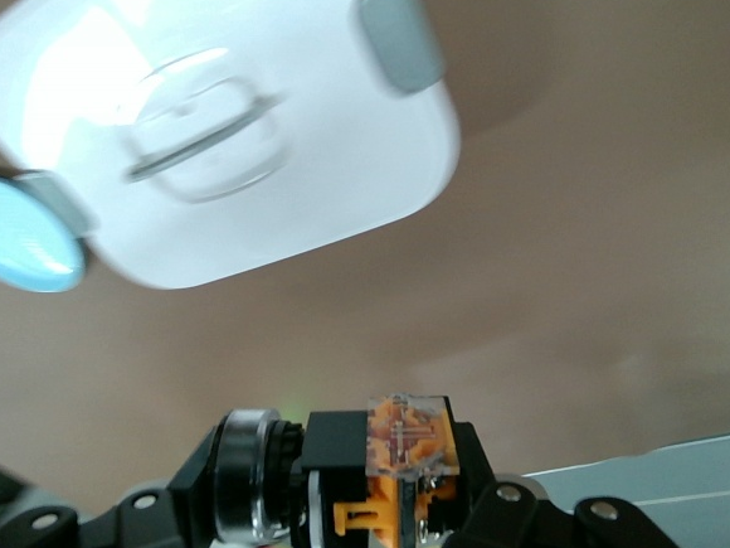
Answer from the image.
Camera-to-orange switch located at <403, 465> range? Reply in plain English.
Roughly 12cm.

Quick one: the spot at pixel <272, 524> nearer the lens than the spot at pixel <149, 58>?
Yes

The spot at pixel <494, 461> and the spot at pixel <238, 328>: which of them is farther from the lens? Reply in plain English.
The spot at pixel <494, 461>, by depth.

